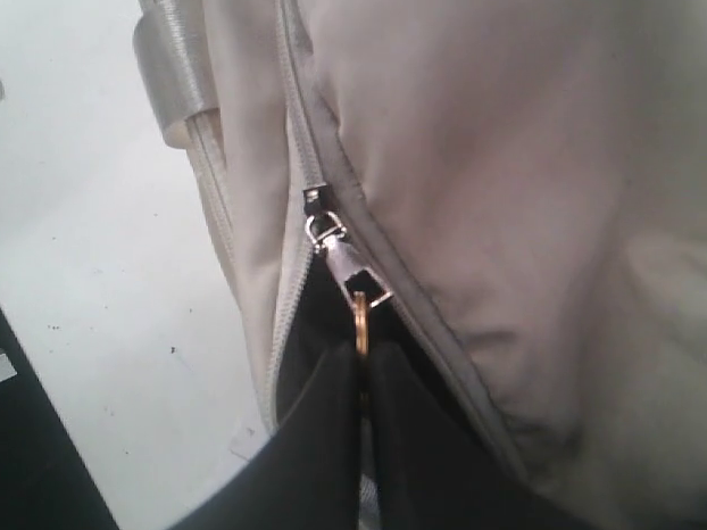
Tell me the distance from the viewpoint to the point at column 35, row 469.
0.316 m.
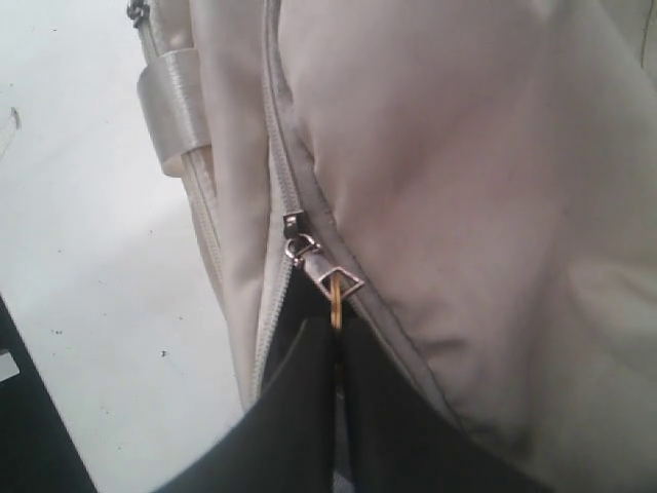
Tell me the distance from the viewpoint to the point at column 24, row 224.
0.347 m.
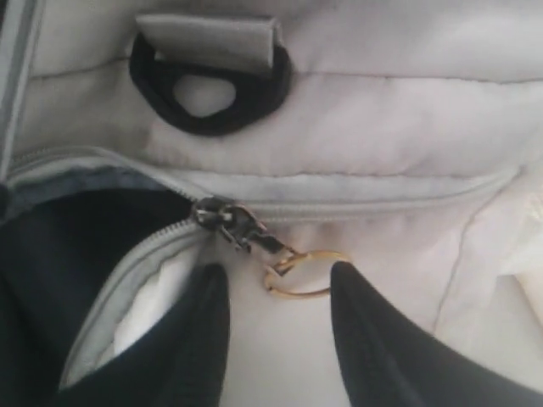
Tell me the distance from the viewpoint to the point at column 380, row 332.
0.080 m.
